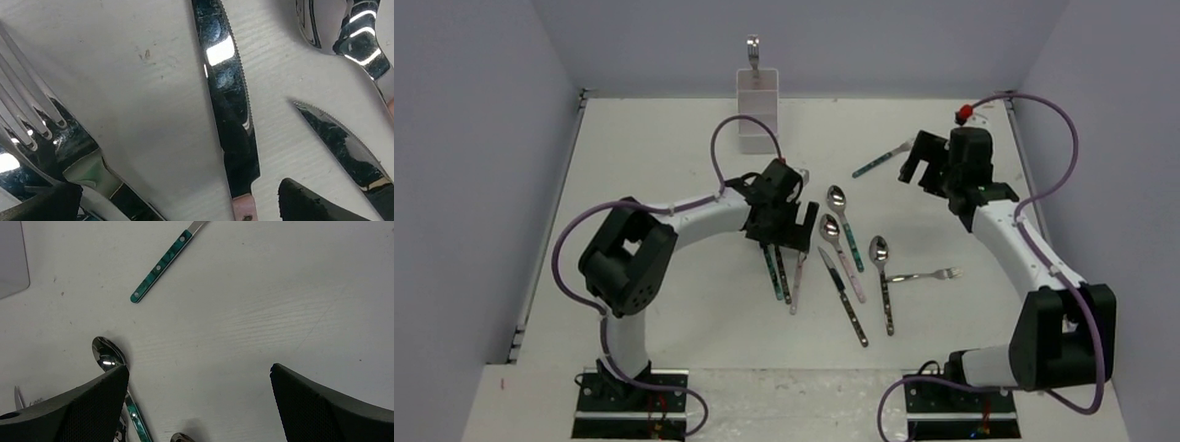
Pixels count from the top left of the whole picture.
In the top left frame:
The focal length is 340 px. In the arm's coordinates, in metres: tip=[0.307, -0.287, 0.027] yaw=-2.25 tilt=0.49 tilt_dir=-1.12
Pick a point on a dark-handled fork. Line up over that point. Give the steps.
Dark-handled fork: pixel (50, 133)
Where the gripper would land: (168, 180)
Gap right in the picture ≈ -0.050 m
Gap up in the picture ≈ 0.030 m
Picture right, in the arm's axes = (cos(yaw), sin(yaw)) = (cos(-2.25), sin(-2.25)) = (-0.628, -0.778)
Picture up, in the arm's axes = (-sin(yaw), cos(yaw)) = (0.778, -0.628)
Move = gap right × picture right + gap up × picture up = -0.050 × (-0.628, -0.778) + 0.030 × (0.778, -0.628) = (0.055, 0.020) m
Goal = tip + move = (0.307, -0.287) + (0.055, 0.020) = (0.362, -0.267) m
Distance to move = √(0.055² + 0.020²) = 0.059 m
Lined up to begin with (within 0.02 m)? 0.059 ≥ 0.02, so no
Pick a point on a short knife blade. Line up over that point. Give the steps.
Short knife blade: pixel (349, 154)
Where the gripper would land: (168, 180)
Gap right in the picture ≈ 0.098 m
Gap up in the picture ≈ 0.006 m
Picture right, in the arm's axes = (cos(yaw), sin(yaw)) = (cos(-2.25), sin(-2.25)) = (-0.628, -0.778)
Picture up, in the arm's axes = (-sin(yaw), cos(yaw)) = (0.778, -0.628)
Move = gap right × picture right + gap up × picture up = 0.098 × (-0.628, -0.778) + 0.006 × (0.778, -0.628) = (-0.057, -0.080) m
Goal = tip + move = (0.307, -0.287) + (-0.057, -0.080) = (0.250, -0.367) m
Distance to move = √((-0.057)² + (-0.080)²) = 0.098 m
Lined up to begin with (within 0.02 m)? 0.098 ≥ 0.02, so no
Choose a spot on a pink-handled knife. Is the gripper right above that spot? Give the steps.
Pink-handled knife: pixel (227, 106)
Where the gripper would land: (168, 180)
Gap right in the picture ≈ 0.027 m
Gap up in the picture ≈ 0.037 m
Picture right, in the arm's axes = (cos(yaw), sin(yaw)) = (cos(-2.25), sin(-2.25)) = (-0.628, -0.778)
Picture up, in the arm's axes = (-sin(yaw), cos(yaw)) = (0.778, -0.628)
Move = gap right × picture right + gap up × picture up = 0.027 × (-0.628, -0.778) + 0.037 × (0.778, -0.628) = (0.012, -0.044) m
Goal = tip + move = (0.307, -0.287) + (0.012, -0.044) = (0.319, -0.331) m
Distance to move = √(0.012² + (-0.044)²) = 0.046 m
Lined up (within 0.02 m)? 0.046 ≥ 0.02, so no
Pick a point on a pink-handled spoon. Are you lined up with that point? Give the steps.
Pink-handled spoon: pixel (352, 12)
Where the gripper would land: (168, 180)
Gap right in the picture ≈ 0.068 m
Gap up in the picture ≈ 0.078 m
Picture right, in the arm's axes = (cos(yaw), sin(yaw)) = (cos(-2.25), sin(-2.25)) = (-0.628, -0.778)
Picture up, in the arm's axes = (-sin(yaw), cos(yaw)) = (0.778, -0.628)
Move = gap right × picture right + gap up × picture up = 0.068 × (-0.628, -0.778) + 0.078 × (0.778, -0.628) = (0.018, -0.102) m
Goal = tip + move = (0.307, -0.287) + (0.018, -0.102) = (0.325, -0.389) m
Distance to move = √(0.018² + (-0.102)²) = 0.104 m
Lined up (within 0.02 m)? 0.104 ≥ 0.02, so no
